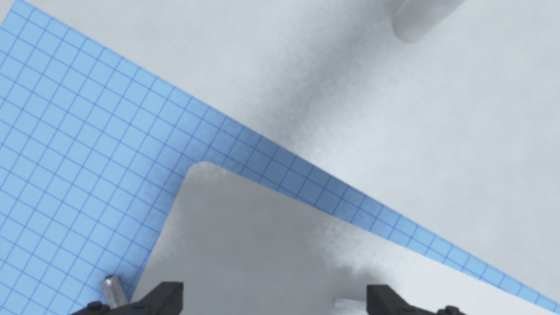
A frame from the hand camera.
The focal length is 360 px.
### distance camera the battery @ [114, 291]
7.3 inches

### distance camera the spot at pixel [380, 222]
7.7 inches

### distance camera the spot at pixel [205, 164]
7.7 inches

